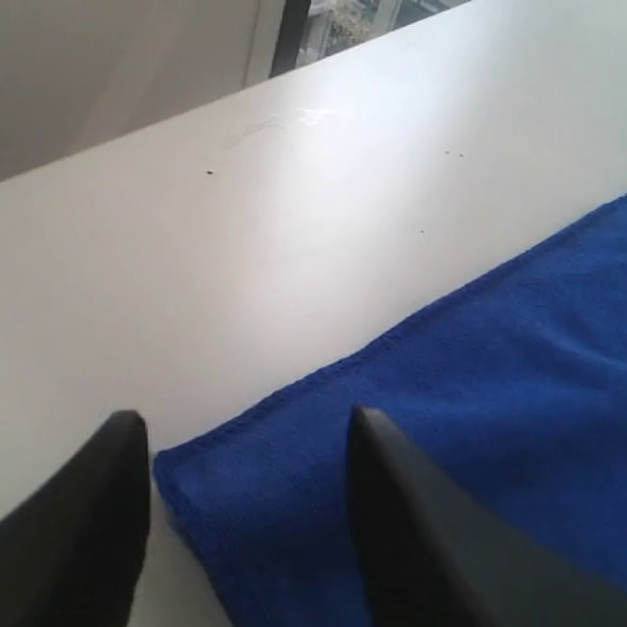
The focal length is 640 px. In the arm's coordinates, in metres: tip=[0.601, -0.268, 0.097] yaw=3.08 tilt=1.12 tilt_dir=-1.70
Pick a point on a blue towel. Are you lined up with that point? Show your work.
Blue towel: pixel (520, 379)
Spot straight below the gripper: (202, 596)
Offset right in the picture ≈ 0.108 m
Offset up in the picture ≈ 0.074 m
Picture right, in the arm's axes = (cos(yaw), sin(yaw)) = (cos(3.08), sin(3.08)) = (-0.998, 0.062)
Picture up, in the arm's axes = (-sin(yaw), cos(yaw)) = (-0.062, -0.998)
Move = offset right × picture right + offset up × picture up = 0.108 × (-0.998, 0.062) + 0.074 × (-0.062, -0.998) = (-0.112, -0.067) m
New position = tip + move = (0.601, -0.268) + (-0.112, -0.067) = (0.489, -0.335) m
Length of the move = √((-0.112)² + (-0.067)²) = 0.131 m
Lined up (within 0.02 m)? 0.131 ≥ 0.02, so no
